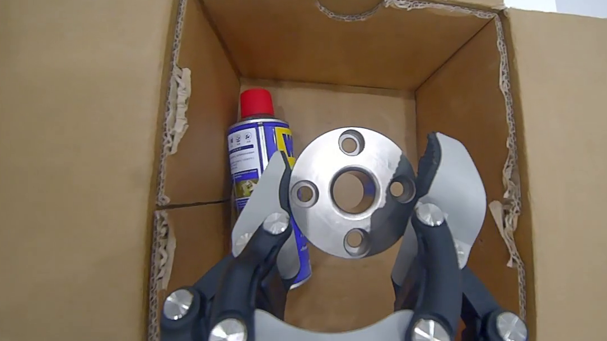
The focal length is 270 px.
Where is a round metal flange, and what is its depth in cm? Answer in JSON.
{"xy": [362, 230], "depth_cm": 10.7}
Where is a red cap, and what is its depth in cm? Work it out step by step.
Position in the image: (257, 101)
Endpoints: (240, 104), (272, 101)
Size in the image = √((272 - 240)² + (104 - 101)²) = 32 px
Real size ≈ 3.1 cm
Distance from the camera = focal length · real size / size in the image = 270 · 3.1 / 32 = 26.2 cm
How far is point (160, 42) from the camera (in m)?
0.157
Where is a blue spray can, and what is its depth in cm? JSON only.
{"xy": [259, 134], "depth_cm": 24.6}
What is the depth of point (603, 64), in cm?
18.5
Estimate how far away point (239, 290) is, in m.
0.070
